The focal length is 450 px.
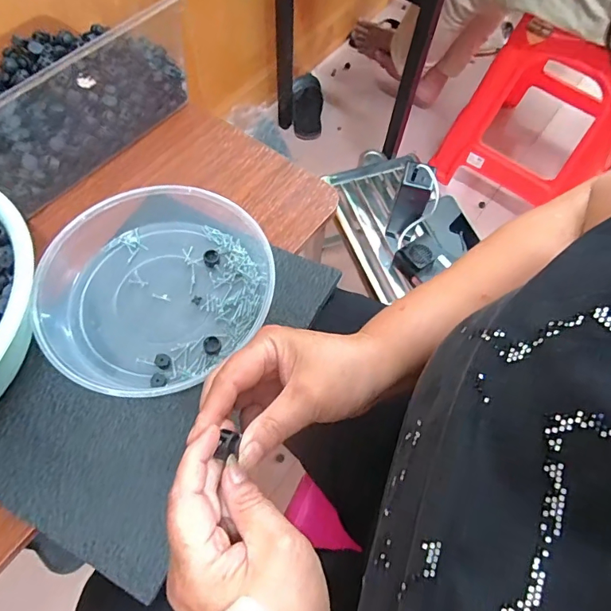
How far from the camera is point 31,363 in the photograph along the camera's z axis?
0.452 metres

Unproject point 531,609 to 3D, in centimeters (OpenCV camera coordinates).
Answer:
(7.7, 10.3, 15.4)

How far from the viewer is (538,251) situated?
0.327 metres

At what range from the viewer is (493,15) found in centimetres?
119.9

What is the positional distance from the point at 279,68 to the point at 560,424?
1439 millimetres

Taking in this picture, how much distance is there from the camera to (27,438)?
41.9cm

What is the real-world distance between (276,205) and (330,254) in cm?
55.9

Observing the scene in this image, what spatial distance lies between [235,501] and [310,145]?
133.1 cm

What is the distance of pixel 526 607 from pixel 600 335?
0.106 m

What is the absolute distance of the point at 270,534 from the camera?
0.768 ft

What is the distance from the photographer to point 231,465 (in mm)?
262

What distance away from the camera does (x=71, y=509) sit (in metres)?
0.389

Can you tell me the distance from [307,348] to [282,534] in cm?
10.8

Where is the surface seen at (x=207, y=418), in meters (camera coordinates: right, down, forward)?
(-0.058, 0.067, 0.267)

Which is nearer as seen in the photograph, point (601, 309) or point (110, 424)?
point (601, 309)

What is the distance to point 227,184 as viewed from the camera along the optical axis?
559mm

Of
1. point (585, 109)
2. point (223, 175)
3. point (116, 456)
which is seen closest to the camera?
point (116, 456)

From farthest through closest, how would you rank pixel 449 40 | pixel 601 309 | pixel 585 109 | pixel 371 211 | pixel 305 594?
1. pixel 585 109
2. pixel 449 40
3. pixel 371 211
4. pixel 305 594
5. pixel 601 309

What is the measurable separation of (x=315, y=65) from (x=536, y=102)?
0.773 metres

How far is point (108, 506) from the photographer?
39.0 centimetres

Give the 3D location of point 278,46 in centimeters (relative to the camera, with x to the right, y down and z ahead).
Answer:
(-7.9, -77.0, 134.5)

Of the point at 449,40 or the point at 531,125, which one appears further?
the point at 531,125
